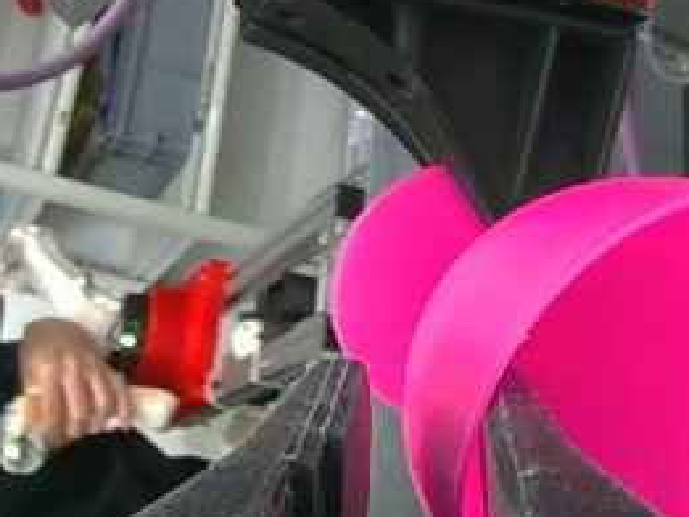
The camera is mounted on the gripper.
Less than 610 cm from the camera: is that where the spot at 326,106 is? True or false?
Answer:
true
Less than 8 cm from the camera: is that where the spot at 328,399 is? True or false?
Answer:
false
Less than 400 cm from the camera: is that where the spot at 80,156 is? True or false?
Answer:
true
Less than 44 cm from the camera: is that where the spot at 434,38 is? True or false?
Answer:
true
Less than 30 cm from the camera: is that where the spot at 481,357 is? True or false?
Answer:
true
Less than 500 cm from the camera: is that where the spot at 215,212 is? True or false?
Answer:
true
